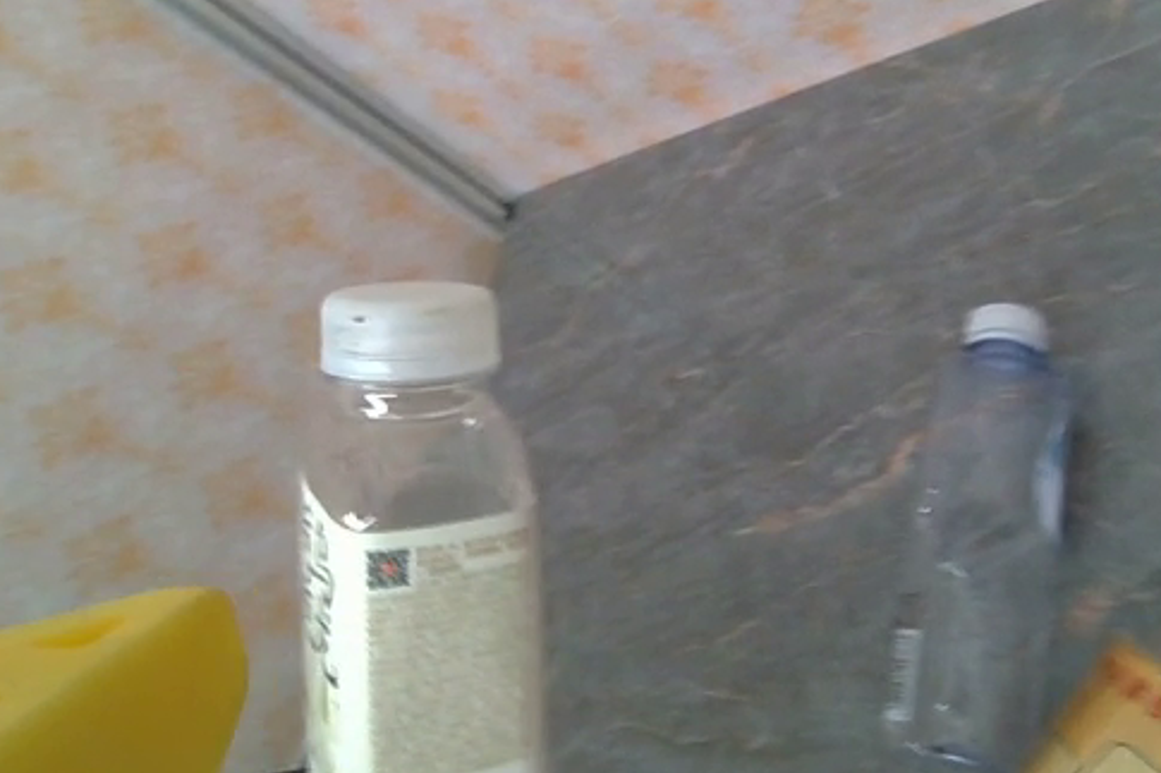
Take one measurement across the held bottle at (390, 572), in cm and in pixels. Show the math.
True size ≈ 5.3 cm
Edges: (300, 576), (537, 568)
Size in pixels = sqrt((537 - 300)^2 + (576 - 568)^2) = 237 px
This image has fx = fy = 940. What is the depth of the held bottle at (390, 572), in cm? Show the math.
Depth = focal length * true size / size in pixels = 940 * 5.3 / 237 = 21.0 cm
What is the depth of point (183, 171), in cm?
72.4
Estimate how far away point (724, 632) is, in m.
0.46
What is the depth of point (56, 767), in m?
0.07
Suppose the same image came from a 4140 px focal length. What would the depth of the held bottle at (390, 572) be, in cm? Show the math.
Depth = focal length * true size / size in pixels = 4140 * 5.3 / 237 = 92.6 cm
